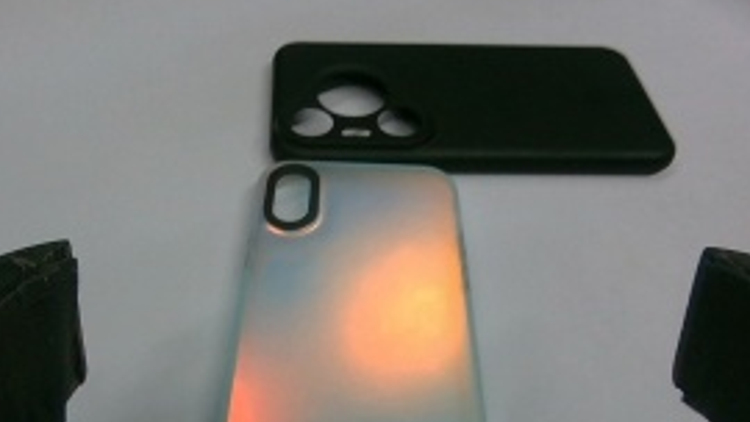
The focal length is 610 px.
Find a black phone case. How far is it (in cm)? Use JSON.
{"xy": [484, 106], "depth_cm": 25.2}
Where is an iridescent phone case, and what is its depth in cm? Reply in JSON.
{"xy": [354, 398], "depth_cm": 17.3}
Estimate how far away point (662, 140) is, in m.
0.243
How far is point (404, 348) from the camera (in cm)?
18.4
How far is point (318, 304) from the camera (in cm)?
19.2
